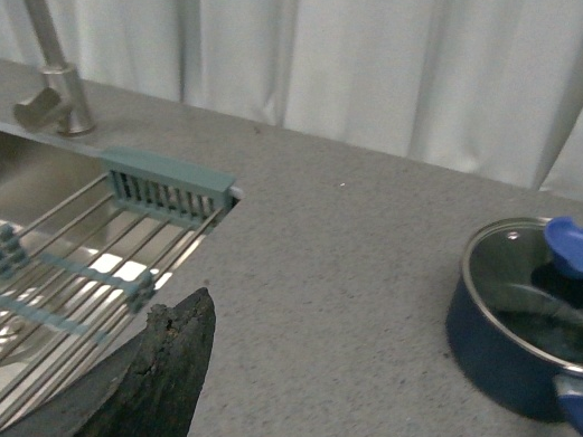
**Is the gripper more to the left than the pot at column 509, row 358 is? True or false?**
True

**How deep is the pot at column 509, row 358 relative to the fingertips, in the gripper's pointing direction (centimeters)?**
It's 15.8 cm.

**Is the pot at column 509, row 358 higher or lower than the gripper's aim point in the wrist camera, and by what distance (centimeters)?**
Approximately 18.4 cm down.

